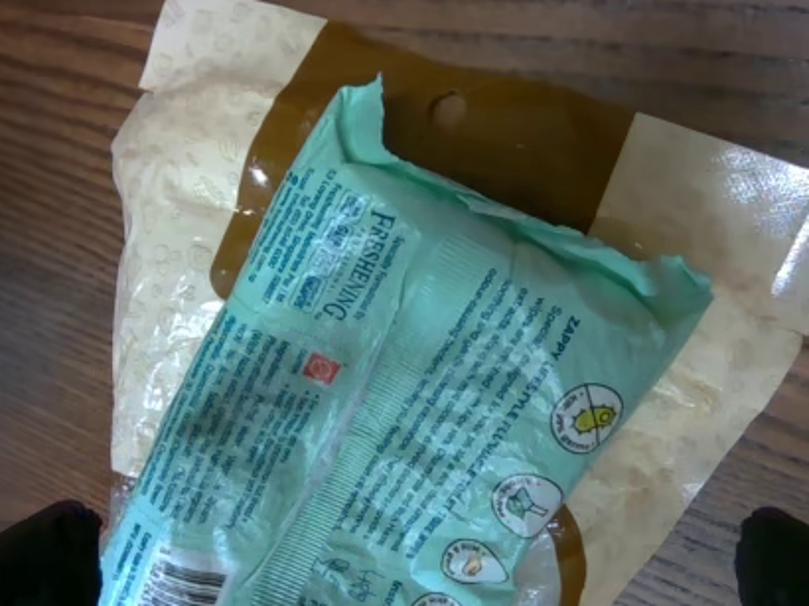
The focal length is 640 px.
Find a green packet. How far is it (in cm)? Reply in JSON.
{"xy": [441, 342], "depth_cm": 10.6}
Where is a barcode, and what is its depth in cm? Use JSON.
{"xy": [182, 589], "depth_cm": 12.0}
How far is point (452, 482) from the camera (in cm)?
11.3
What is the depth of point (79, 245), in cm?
18.5
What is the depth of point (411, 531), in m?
0.119
